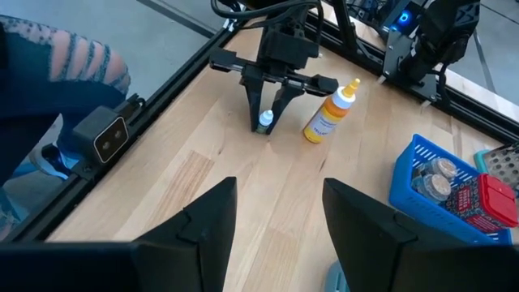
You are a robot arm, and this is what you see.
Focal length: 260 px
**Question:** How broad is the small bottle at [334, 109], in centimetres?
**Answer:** 3.1

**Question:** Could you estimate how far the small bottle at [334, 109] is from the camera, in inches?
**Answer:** 13.7

